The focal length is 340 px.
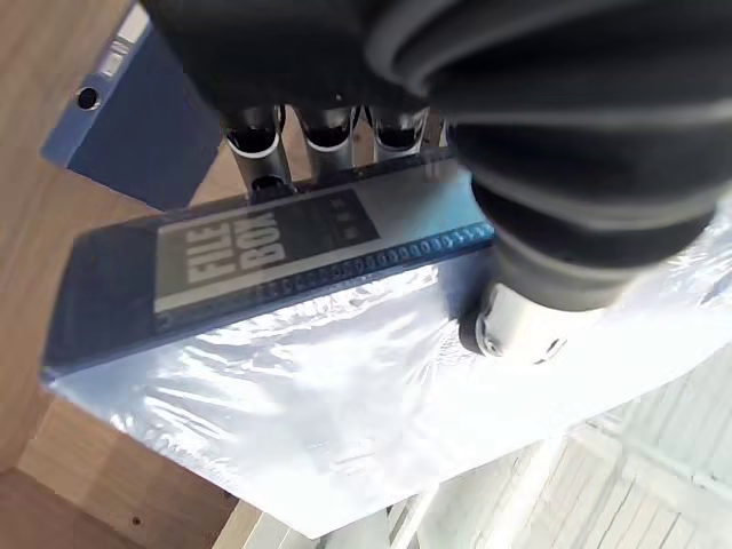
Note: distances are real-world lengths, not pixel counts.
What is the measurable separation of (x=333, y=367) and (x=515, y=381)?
0.079 m

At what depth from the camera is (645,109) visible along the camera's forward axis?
0.038m

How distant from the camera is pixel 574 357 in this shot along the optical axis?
135mm

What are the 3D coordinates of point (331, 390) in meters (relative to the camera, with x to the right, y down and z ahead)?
(-0.013, 0.030, 0.100)

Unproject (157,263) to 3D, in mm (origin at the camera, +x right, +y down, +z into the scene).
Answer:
(-50, -5, 79)

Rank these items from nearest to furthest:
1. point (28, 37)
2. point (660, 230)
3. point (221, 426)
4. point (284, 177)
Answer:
point (660, 230) → point (221, 426) → point (284, 177) → point (28, 37)

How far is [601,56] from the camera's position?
37mm

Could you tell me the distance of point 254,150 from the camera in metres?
0.097

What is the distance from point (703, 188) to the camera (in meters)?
0.040

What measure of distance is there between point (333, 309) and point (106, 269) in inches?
2.06

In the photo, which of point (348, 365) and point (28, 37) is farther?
point (28, 37)

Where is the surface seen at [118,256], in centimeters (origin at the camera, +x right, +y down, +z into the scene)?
(-6.0, -0.6, 8.1)

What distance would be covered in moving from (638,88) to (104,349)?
0.304 feet

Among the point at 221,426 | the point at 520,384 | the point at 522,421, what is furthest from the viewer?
the point at 522,421

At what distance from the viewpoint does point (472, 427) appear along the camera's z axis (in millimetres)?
154

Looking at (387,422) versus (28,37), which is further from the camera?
(28,37)

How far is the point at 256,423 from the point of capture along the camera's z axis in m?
0.098

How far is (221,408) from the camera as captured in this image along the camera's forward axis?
8.9 cm

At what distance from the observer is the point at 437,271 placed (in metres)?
0.081

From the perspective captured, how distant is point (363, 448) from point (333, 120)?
0.120 m

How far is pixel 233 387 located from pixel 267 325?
0.074 feet

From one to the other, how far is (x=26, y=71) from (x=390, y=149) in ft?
1.424

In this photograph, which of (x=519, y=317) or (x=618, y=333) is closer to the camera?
(x=519, y=317)
